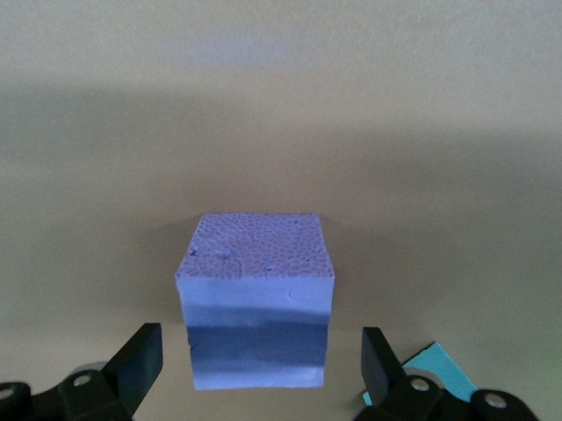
gripper opening for the purple block near 255,301: 5.8 cm
lens-to-purple block near 255,301 distance: 13.1 cm
the teal block near 436,364 range from camera: 22.3 cm
